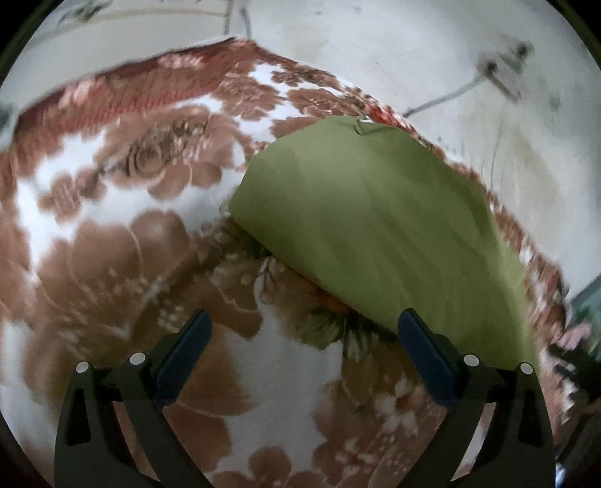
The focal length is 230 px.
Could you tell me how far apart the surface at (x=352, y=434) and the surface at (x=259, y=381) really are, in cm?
roughly 8.4 centimeters
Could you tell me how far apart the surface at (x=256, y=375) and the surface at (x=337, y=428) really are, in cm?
roughly 7.2 centimeters
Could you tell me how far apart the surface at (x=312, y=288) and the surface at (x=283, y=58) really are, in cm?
roughly 75.8 centimeters
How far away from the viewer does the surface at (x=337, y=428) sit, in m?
roughly 0.127 meters
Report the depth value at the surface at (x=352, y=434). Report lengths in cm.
roughly 12.7 centimeters
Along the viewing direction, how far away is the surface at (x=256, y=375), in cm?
roughly 13.3 centimeters
